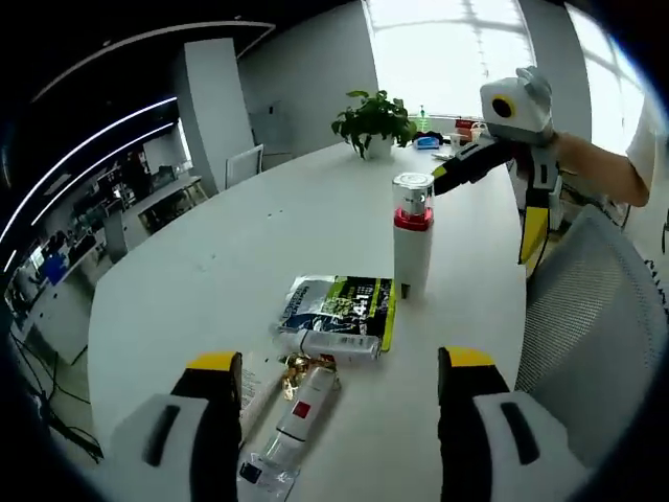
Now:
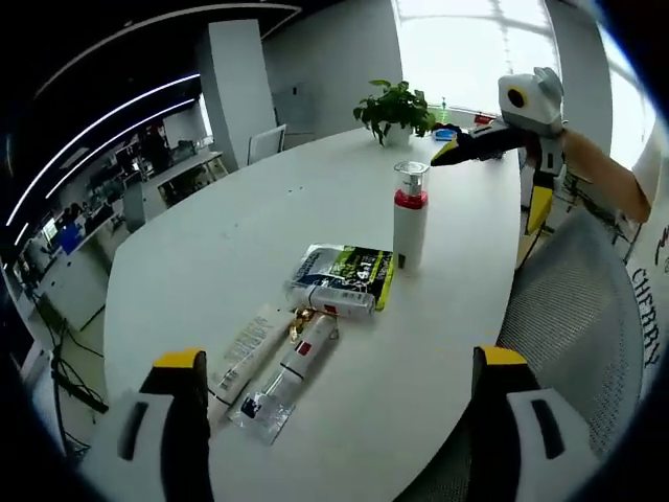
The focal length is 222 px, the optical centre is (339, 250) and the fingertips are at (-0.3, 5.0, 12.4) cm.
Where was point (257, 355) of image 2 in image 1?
[247, 416]
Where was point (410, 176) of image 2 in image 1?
[411, 190]
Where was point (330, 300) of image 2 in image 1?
[327, 348]
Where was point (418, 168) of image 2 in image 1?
[421, 181]
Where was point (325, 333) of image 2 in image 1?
[325, 389]
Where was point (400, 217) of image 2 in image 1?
[401, 240]
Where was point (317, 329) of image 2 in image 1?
[314, 386]
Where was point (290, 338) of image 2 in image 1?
[283, 393]
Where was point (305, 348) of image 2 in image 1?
[303, 409]
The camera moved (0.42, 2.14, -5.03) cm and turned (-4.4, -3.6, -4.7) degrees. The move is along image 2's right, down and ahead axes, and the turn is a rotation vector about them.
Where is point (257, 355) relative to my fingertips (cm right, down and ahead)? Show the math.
Same point in image 1: (247, 416)
Lens distortion: too large to triangulate
Estimated depth ~ 23.2 cm
Right of the camera ~ -9.9 cm
Down from the camera ~ 12.6 cm
From the fingertips = (right, down, depth) - fingertips = (-9.9, 12.6, 23.2) - (-0.3, 5.0, 12.4) = (-9.6, 7.6, 10.8) cm
Between the fingers? no
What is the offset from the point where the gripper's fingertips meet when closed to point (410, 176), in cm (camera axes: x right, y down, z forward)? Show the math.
Same point in image 1: (411, 190)
Lens distortion: small
Corrected for the turn = (411, 190) rotated by (4.4, 3.6, 4.7) degrees = (434, 177)
Disparity in x = 434 - 410 = 24 px
Pixels from centre = 434 - 339 = 95 px
Depth = (focal length * move right - pixels from centre * move ahead) / disparity = (222 * 0.42 - 95 * (-5.03)) / 24 = (93.24 - (-477.85)) / 24 = 571.09 / 24 = 23.8 cm
Right of the camera ~ 8.2 cm
Down from the camera ~ -8.7 cm
From the fingertips = (right, down, depth) - fingertips = (8.2, -8.7, 23.8) - (-0.3, 5.0, 12.4) = (8.5, -13.7, 11.4) cm
Between the fingers? no
